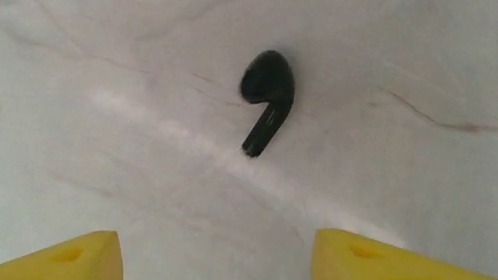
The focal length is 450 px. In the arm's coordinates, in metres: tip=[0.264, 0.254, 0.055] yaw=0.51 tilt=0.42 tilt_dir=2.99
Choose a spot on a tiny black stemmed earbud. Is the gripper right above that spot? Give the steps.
Tiny black stemmed earbud: pixel (267, 99)
Where the gripper would land: (266, 169)
Gap right in the picture ~ 0.002 m
Gap up in the picture ~ 0.023 m
Picture right, in the arm's axes = (cos(yaw), sin(yaw)) = (cos(0.51), sin(0.51)) = (0.873, 0.488)
Picture up, in the arm's axes = (-sin(yaw), cos(yaw)) = (-0.488, 0.873)
Move = gap right * picture right + gap up * picture up = 0.002 * (0.873, 0.488) + 0.023 * (-0.488, 0.873) = (-0.009, 0.021) m
Goal = tip + move = (0.264, 0.254) + (-0.009, 0.021) = (0.255, 0.275) m
Length of the move = sqrt((-0.009)**2 + 0.021**2) = 0.023 m
Lined up (within 0.02 m)? 0.023 >= 0.02, so no
